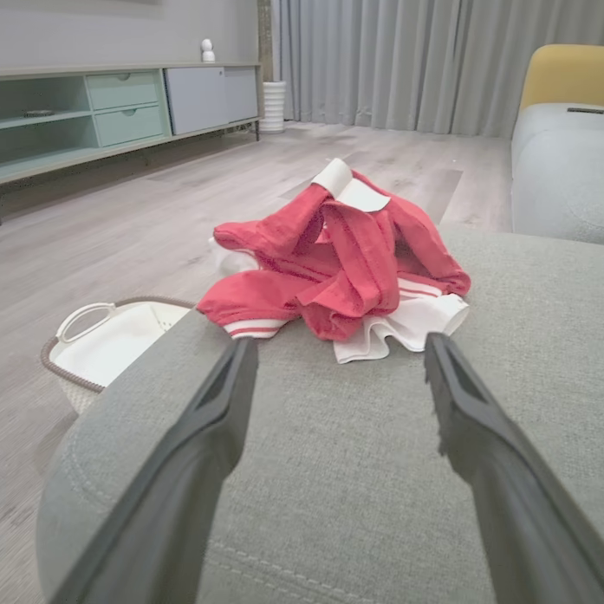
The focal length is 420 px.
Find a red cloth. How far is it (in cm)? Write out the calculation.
Location: (309, 254)
Endpoints: (200, 311), (431, 222)
Size in the image = sqrt((431 - 200)^2 + (311 - 222)^2) = 248 px
True size ≈ 19.4 cm
Depth = focal length * true size / size in the image = 420 * 19.4 / 248 = 32.9 cm
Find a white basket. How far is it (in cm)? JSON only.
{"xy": [86, 358], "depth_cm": 70.8}
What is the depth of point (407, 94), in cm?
368.1
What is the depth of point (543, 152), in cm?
124.7
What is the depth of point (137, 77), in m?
1.964
